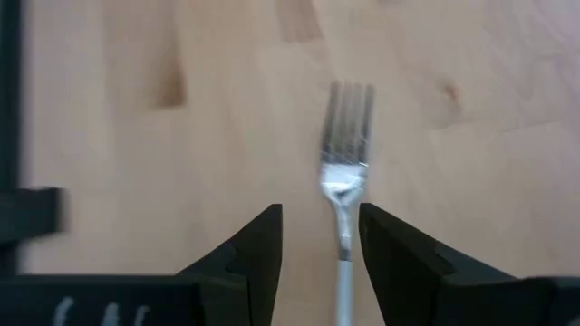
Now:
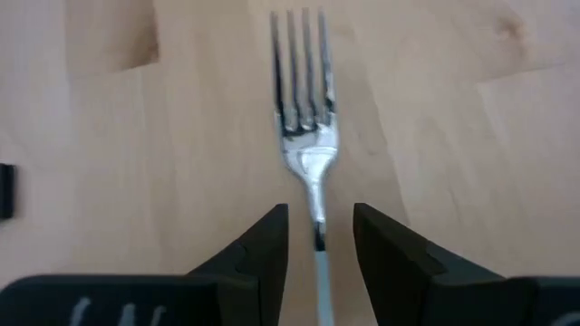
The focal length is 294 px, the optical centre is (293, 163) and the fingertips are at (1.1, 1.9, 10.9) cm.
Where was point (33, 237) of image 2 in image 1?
[81, 246]
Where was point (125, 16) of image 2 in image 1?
[154, 64]
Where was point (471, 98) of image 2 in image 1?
[424, 142]
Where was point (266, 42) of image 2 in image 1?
[277, 93]
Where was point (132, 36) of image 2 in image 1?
[161, 82]
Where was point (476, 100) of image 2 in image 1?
[428, 144]
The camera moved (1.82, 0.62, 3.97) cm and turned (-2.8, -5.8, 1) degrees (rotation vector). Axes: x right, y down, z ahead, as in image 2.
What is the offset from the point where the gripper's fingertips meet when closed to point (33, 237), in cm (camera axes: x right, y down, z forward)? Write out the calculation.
Match in image 1: (81, 246)
Lens distortion: small
With the camera's turn undone = (81, 246) rotated by (2.8, 5.8, -1) degrees = (127, 229)
Shift in x = 127 - 33 = 94 px
Pixels from centre = 127 - 293 = -166 px
Depth = (focal length × move right - pixels from centre × move ahead) / shift = (294 × 1.82 - (-166) × 3.97) / 94 = (535.08 - (-659.02)) / 94 = 1194.1 / 94 = 12.7 cm
Right of the camera ≈ -11.4 cm
Down from the camera ≈ 3.2 cm
From the fingertips = (right, down, depth) - fingertips = (-11.4, 3.2, 12.7) - (1.1, 1.9, 10.9) = (-12.5, 1.3, 1.8) cm
Between the fingers? no
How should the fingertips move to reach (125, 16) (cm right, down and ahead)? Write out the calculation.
Match in image 1: (154, 64)
Lens distortion: small
With the camera's turn undone = (154, 64) rotated by (2.8, 5.8, -1) degrees = (185, 54)
Shift in x = 185 - 125 = 60 px
Pixels from centre = 185 - 293 = -108 px
Depth = (focal length × move right - pixels from centre × move ahead) / shift = (294 × 1.82 - (-108) × 3.97) / 60 = (535.08 - (-428.76)) / 60 = 963.84 / 60 = 16.1 cm
Right of the camera ≈ -9.3 cm
Down from the camera ≈ -8.2 cm
From the fingertips = (right, down, depth) - fingertips = (-9.3, -8.2, 16.1) - (1.1, 1.9, 10.9) = (-10.4, -10.1, 5.2) cm
Between the fingers? no
